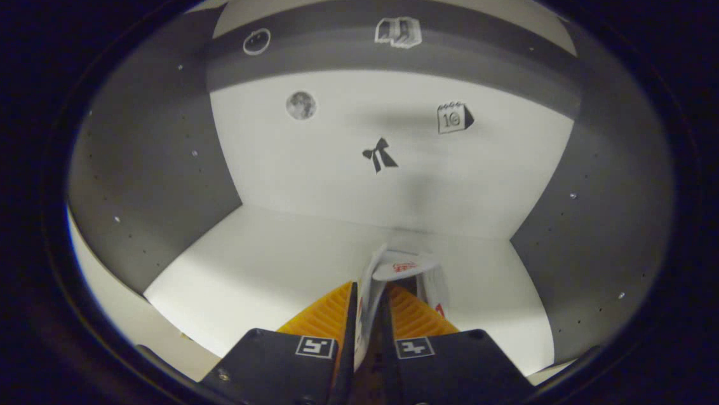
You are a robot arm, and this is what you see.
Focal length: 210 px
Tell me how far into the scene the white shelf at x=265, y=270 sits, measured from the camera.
around 219 millimetres
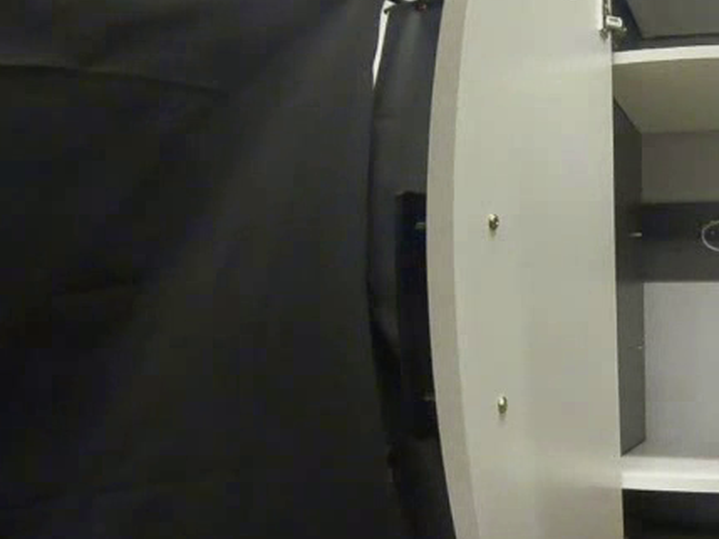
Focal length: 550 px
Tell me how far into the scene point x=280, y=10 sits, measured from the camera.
around 1088 millimetres
